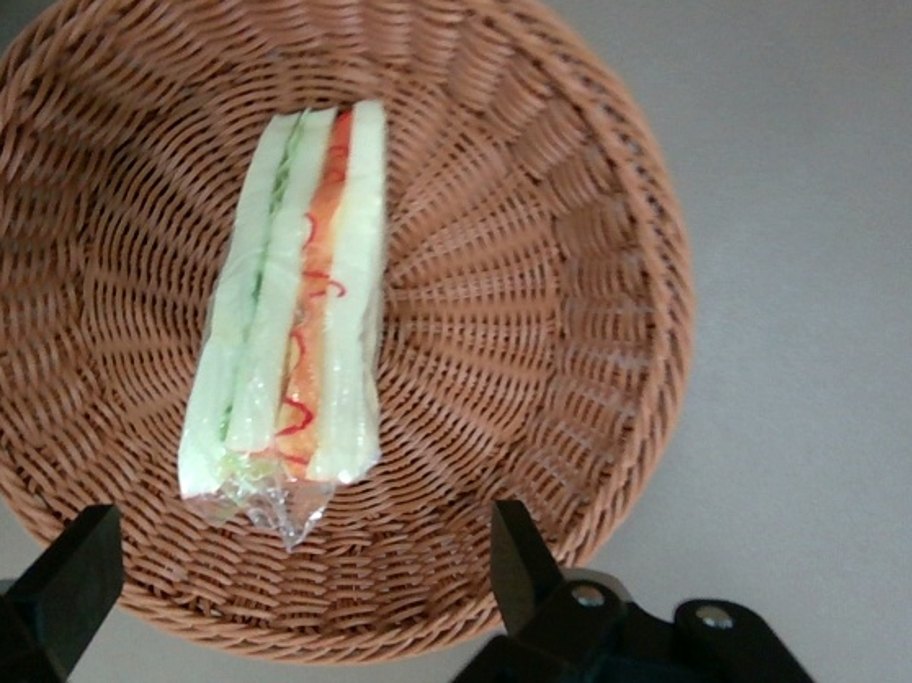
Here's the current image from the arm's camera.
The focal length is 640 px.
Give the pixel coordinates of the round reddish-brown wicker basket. (553, 226)
